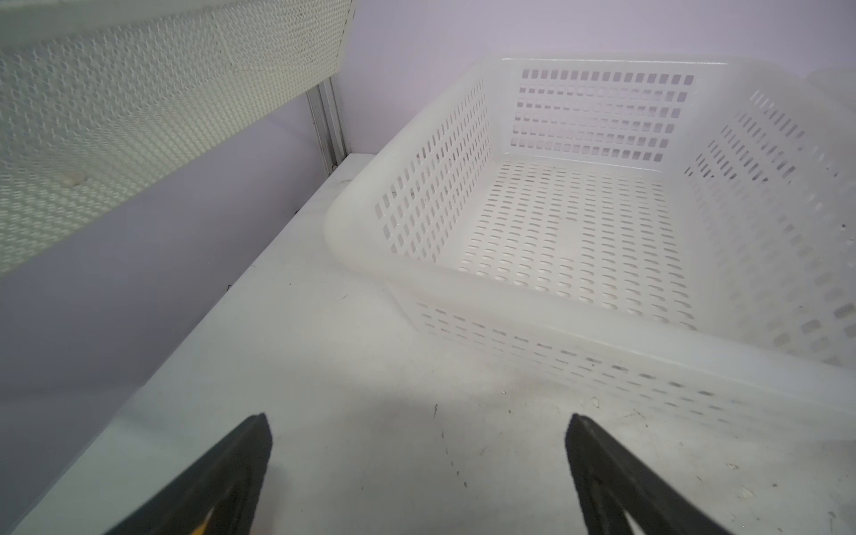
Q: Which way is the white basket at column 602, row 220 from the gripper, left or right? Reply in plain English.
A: For alignment with the white basket at column 602, row 220, the direction of travel is right.
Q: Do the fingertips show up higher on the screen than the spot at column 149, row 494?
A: Yes.
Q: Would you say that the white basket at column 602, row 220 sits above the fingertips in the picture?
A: Yes.
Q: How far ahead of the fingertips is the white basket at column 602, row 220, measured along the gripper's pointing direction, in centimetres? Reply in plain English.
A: Ignoring sideways offset, the white basket at column 602, row 220 is ahead of the fingertips along the approach axis by 20.9 centimetres.
